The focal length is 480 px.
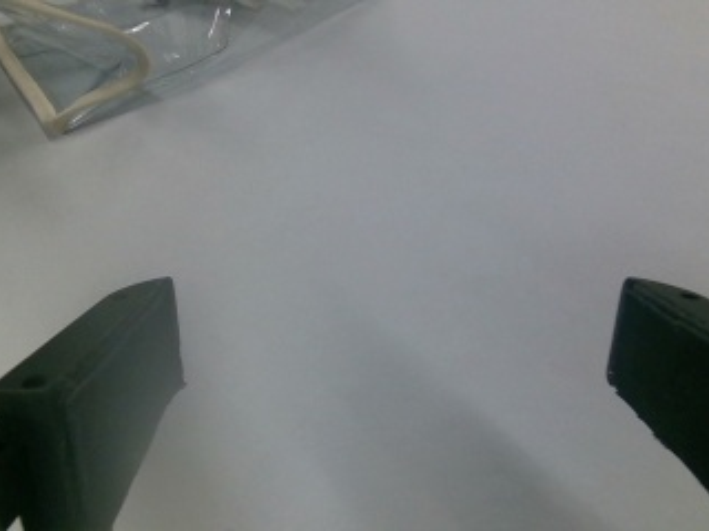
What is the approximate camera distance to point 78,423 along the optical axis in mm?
61

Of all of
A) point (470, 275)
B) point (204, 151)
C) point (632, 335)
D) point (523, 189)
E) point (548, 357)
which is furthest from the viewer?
point (204, 151)

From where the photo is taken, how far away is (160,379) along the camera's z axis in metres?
0.08

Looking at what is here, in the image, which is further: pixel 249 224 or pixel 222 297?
pixel 249 224

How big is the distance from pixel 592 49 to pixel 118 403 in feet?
0.95

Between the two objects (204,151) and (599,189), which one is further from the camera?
(204,151)

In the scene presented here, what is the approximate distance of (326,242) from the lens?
0.20 m

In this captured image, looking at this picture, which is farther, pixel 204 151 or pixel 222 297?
pixel 204 151

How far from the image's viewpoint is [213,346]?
174 millimetres

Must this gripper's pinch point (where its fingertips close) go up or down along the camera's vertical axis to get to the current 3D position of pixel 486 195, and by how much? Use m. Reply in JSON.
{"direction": "up", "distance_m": 0.036}

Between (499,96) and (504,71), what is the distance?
0.02 metres

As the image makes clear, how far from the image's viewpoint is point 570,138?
0.724 ft

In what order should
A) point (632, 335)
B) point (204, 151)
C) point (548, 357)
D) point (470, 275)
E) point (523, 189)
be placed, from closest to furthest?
point (632, 335), point (548, 357), point (470, 275), point (523, 189), point (204, 151)

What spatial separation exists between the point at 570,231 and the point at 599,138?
60 millimetres

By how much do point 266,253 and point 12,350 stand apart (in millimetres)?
105

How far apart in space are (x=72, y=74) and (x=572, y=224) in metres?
0.32

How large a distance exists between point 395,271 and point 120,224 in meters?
0.13

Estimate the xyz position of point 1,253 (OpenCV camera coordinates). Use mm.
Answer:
(-164, -6, 220)

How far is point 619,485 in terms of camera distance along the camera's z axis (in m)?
0.13

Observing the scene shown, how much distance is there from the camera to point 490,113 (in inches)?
9.40

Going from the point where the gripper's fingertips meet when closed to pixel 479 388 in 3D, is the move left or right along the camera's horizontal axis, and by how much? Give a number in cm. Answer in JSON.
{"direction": "right", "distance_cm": 3.2}

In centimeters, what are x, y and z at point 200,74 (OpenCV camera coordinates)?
(-9.7, -12.1, 30.1)

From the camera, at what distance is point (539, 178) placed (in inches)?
8.15

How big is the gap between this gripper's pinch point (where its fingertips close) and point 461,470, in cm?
6.2

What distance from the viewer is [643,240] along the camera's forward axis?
18.0 cm

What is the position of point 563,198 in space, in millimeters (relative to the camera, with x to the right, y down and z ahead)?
(86, -28, 198)

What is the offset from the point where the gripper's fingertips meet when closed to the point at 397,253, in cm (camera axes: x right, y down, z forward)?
(0.9, -1.1, 7.9)
